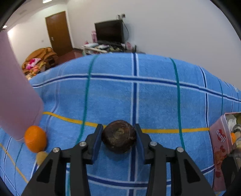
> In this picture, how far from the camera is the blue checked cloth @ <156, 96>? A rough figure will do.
Approximately 0.14 m.
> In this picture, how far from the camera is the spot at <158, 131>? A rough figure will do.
Approximately 0.12 m.
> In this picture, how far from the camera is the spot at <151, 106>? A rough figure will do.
Approximately 0.14 m.
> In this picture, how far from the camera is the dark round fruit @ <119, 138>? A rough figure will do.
Approximately 0.10 m.
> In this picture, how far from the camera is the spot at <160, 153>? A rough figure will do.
Approximately 0.06 m.
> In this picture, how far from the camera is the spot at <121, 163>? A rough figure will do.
Approximately 0.10 m.
